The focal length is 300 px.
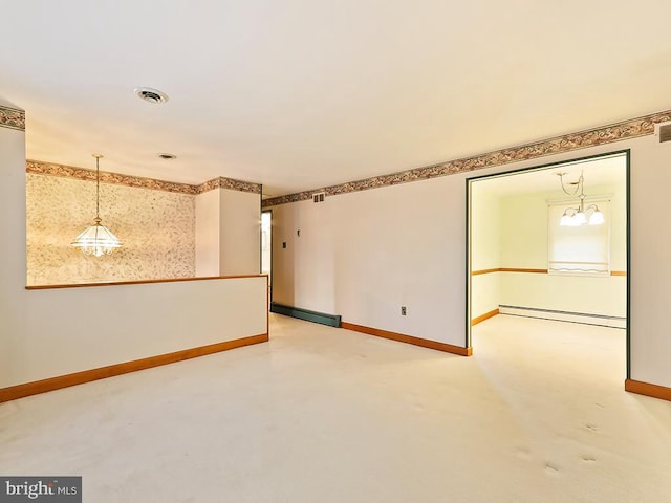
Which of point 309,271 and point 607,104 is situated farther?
point 309,271

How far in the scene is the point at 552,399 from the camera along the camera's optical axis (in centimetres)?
262

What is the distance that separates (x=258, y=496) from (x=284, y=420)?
27.6 inches

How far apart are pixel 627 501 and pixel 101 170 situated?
20.0ft

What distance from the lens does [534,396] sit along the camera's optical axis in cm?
269

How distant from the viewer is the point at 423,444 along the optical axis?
6.54 feet

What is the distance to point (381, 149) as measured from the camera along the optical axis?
3.44 metres

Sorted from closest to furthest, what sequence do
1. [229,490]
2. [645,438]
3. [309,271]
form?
[229,490] → [645,438] → [309,271]

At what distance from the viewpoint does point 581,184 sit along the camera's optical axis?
512 centimetres

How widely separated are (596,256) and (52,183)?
27.9 feet

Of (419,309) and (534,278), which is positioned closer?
(419,309)

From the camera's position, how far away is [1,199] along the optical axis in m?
2.53

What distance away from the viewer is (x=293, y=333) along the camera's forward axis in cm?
477

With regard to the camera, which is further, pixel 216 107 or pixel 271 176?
pixel 271 176

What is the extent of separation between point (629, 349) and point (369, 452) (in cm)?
263

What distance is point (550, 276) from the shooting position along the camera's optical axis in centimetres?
574

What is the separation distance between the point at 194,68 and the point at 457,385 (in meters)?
3.36

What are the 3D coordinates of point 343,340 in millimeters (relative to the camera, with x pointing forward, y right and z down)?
(4434, 115, 1298)

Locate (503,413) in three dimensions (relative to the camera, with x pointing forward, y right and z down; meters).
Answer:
(2.40, 1.34, 1.29)

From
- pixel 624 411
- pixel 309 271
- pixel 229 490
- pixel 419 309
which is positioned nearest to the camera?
pixel 229 490

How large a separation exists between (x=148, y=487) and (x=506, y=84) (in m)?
3.29

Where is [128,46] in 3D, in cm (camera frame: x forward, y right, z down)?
(172, -117, -116)

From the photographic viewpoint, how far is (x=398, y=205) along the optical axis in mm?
4410
